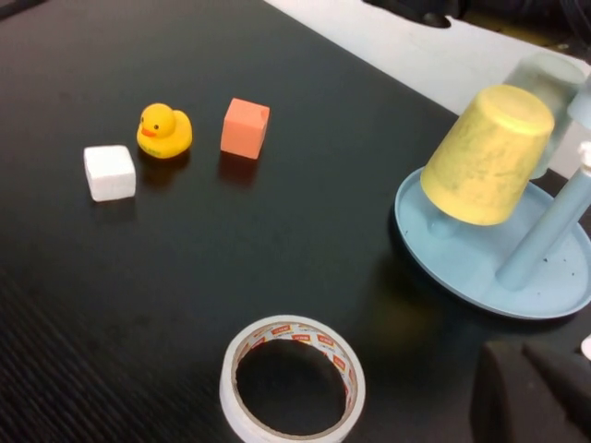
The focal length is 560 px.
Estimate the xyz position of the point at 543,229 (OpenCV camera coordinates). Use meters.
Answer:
(0.183, 0.001, 0.405)

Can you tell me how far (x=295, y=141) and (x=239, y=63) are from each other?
12.8cm

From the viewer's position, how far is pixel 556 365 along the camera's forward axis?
0.100m

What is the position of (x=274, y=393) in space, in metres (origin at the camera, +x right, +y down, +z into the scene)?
(-0.008, 0.102, 0.346)

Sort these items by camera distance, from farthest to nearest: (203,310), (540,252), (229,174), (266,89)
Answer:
(266,89) → (229,174) → (540,252) → (203,310)

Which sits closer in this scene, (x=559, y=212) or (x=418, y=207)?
(x=559, y=212)

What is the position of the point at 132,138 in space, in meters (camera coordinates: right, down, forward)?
(-0.131, -0.076, 0.472)

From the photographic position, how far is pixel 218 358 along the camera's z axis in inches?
13.94

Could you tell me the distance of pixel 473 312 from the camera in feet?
1.396

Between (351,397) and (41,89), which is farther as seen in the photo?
(41,89)

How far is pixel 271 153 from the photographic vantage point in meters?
0.499

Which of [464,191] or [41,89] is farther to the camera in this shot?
[41,89]

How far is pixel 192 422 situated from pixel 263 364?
0.057m

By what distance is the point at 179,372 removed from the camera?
0.342 metres

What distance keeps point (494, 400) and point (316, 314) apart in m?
0.295

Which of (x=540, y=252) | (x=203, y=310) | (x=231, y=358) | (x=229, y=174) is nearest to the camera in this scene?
(x=231, y=358)

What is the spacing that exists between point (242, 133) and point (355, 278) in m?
0.156

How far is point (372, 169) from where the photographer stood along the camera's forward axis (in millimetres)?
515

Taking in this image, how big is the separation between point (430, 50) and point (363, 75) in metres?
0.085

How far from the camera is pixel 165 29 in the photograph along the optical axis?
0.595 metres

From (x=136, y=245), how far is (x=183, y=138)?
0.361ft

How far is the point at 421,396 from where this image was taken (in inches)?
14.46

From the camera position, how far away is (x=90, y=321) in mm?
353
